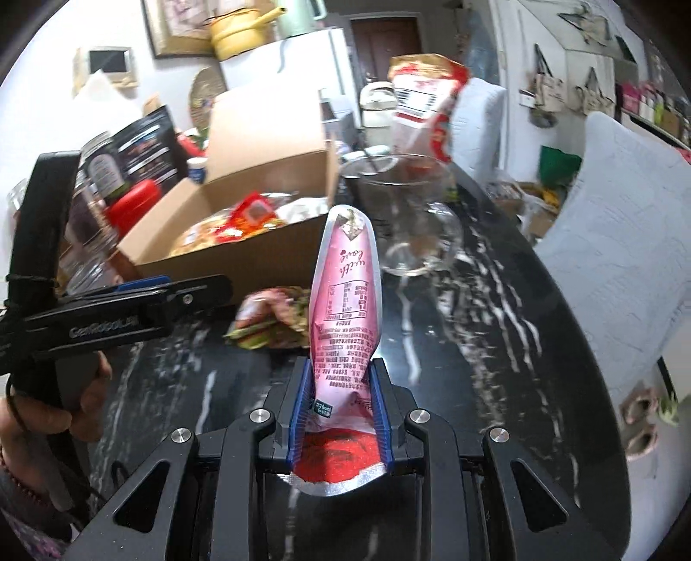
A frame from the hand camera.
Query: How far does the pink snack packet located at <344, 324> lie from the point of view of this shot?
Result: 11.7 cm
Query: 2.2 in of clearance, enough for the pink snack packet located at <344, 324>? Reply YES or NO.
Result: YES
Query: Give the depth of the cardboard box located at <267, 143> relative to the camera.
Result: 39.6 cm
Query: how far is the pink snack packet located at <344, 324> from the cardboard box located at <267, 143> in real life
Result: 41.4 cm
